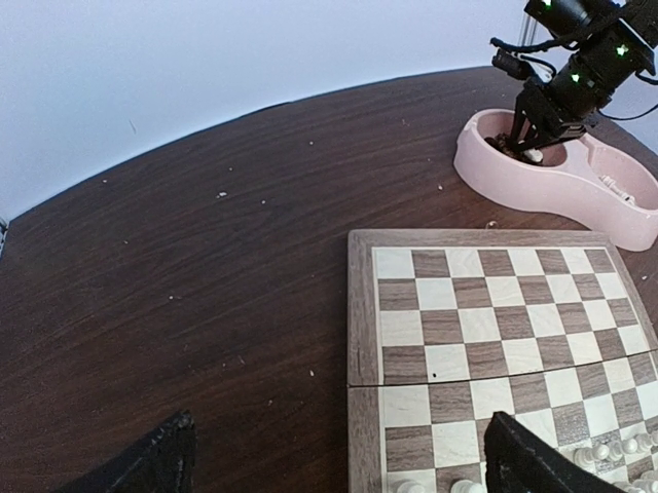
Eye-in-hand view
Find the depth of the board at x=474, y=324. (in centimetres) Digits only.
=> 24.7
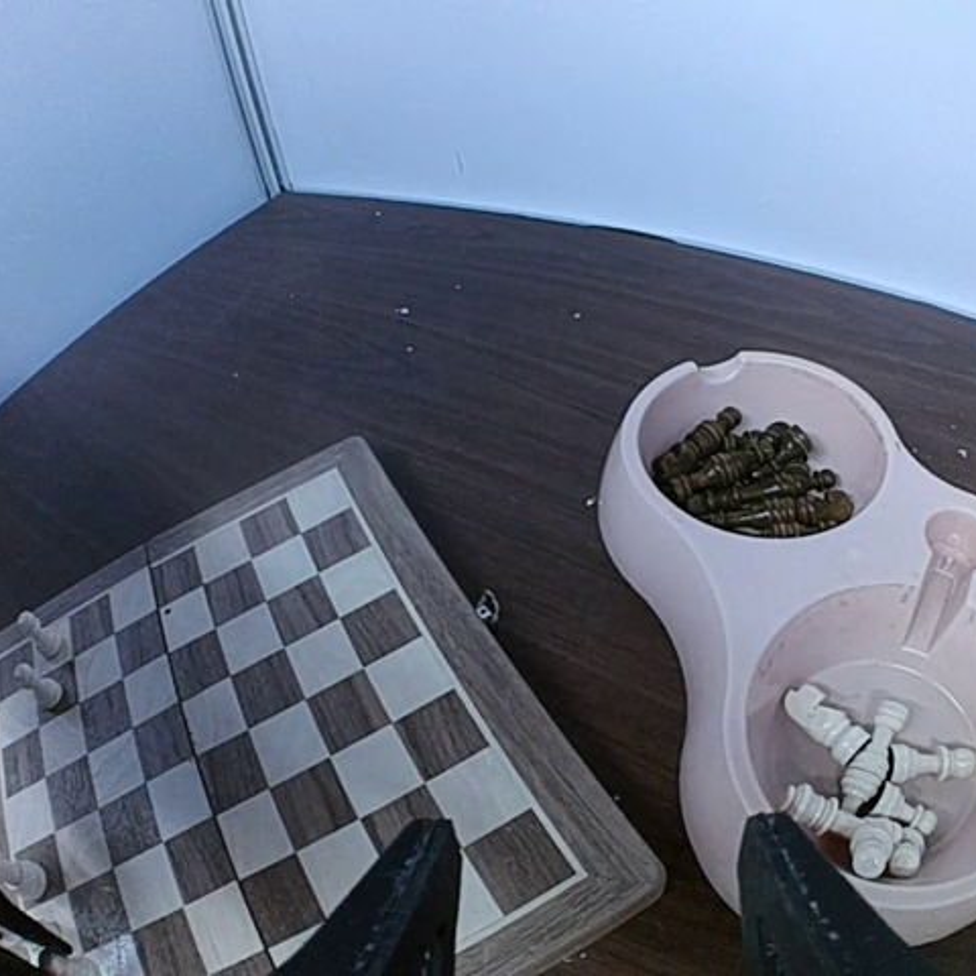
Find the depth of the pink double bowl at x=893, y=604. (in centimetres) Digits only.
=> 26.1
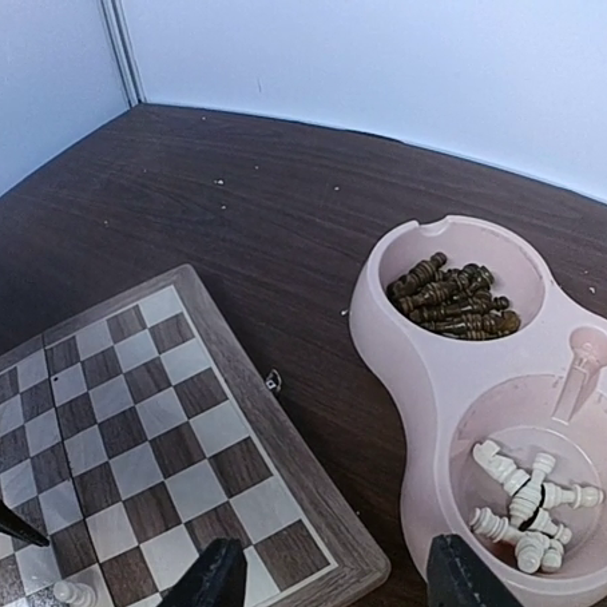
Find the depth of the pink double bowl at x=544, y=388. (in centimetres) Digits only.
=> 25.3
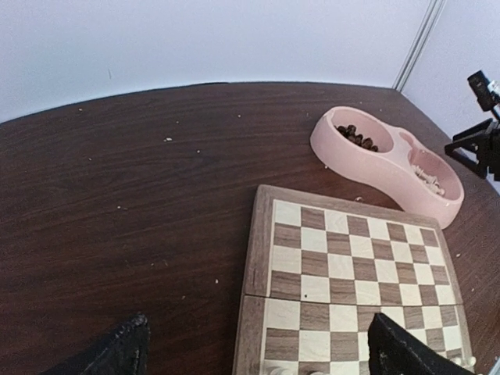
Find the depth of the board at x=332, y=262. (in centimetres) Digits only.
=> 27.1
